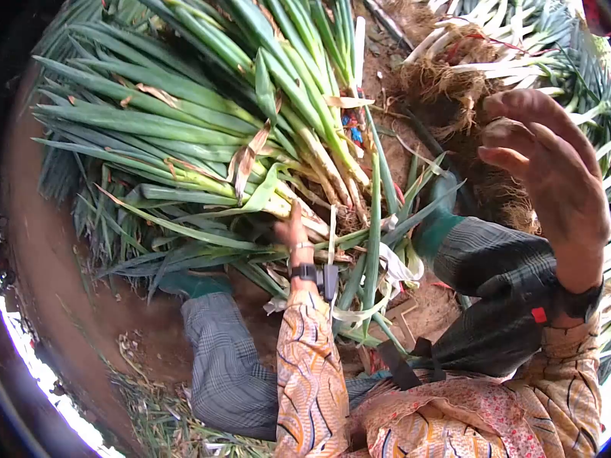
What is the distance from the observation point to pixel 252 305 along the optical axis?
0.792 metres

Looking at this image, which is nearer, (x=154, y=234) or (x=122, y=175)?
(x=122, y=175)

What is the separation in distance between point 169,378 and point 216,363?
959mm

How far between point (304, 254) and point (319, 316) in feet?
0.402

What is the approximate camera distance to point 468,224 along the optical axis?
0.355m

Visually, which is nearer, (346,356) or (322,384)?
(322,384)

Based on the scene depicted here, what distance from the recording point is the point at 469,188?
1.794 feet

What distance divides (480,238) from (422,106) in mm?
408

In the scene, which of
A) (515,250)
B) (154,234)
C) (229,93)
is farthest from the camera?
(154,234)

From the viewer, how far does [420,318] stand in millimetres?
661

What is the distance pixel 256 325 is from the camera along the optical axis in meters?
0.785

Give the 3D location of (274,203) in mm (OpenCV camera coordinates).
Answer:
(-66, -54, 499)

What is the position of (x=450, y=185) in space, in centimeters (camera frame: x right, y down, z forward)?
(37.3, -11.2, 51.7)

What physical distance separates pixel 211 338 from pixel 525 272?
55.2 centimetres

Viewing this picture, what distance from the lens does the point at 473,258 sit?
0.290 meters

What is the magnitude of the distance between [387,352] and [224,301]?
0.424m

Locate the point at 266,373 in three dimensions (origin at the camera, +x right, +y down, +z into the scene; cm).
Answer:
(-8.1, 28.5, 39.7)

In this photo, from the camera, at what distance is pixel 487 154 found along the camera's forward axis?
136mm

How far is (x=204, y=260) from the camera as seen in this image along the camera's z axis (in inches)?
25.28

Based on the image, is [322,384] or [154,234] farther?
[154,234]

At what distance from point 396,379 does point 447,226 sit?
32.3 centimetres

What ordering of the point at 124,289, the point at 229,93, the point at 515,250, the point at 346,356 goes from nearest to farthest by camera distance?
1. the point at 515,250
2. the point at 229,93
3. the point at 346,356
4. the point at 124,289

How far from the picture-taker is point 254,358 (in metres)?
0.454
